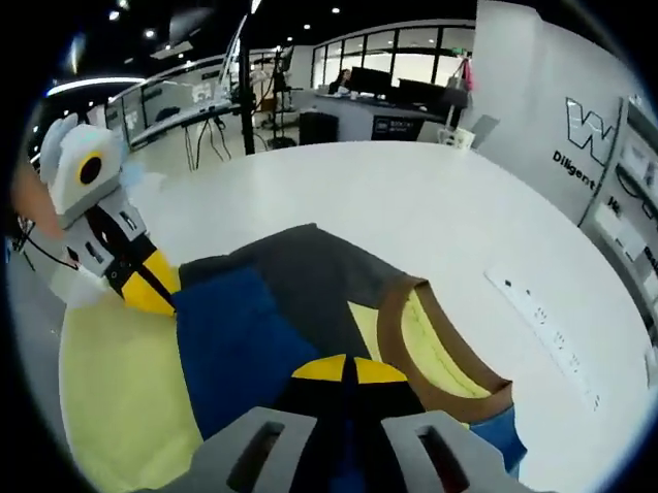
depth order the spot at <497, 157> vs the brown collar located at <397, 339> - farther: the spot at <497, 157>
farthest of the spot at <439, 325> and the spot at <400, 80>: the spot at <400, 80>
sensor-to-spot at <337, 117> distance: 210.3 centimetres
range the spot at <497, 157> to the brown collar located at <397, 339>: 240.0 centimetres
how much farther the spot at <404, 152> is than the spot at <336, 378>: 41.3 centimetres
estimated 3D distance, the spot at <235, 192> to the spot at <337, 117>: 225.4 centimetres
